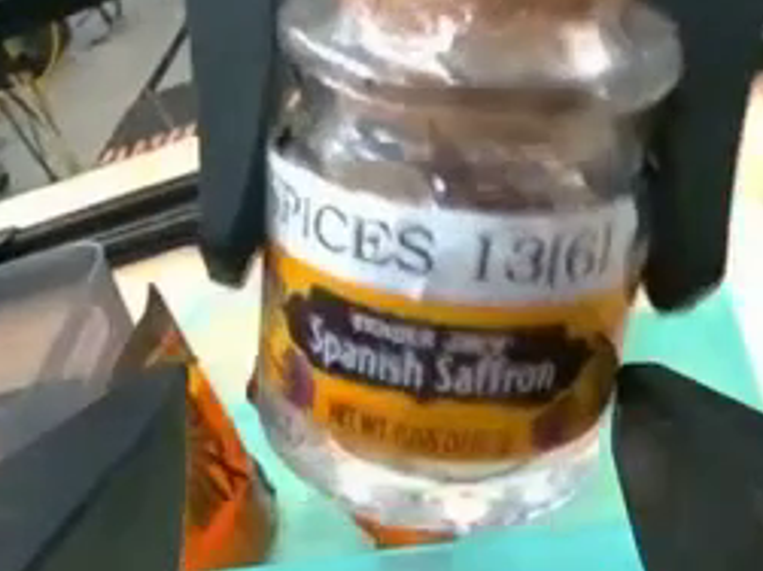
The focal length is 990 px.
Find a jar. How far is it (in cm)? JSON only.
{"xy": [478, 50], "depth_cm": 8.3}
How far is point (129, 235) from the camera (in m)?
0.68
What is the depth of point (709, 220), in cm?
9.9
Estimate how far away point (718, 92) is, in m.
0.10
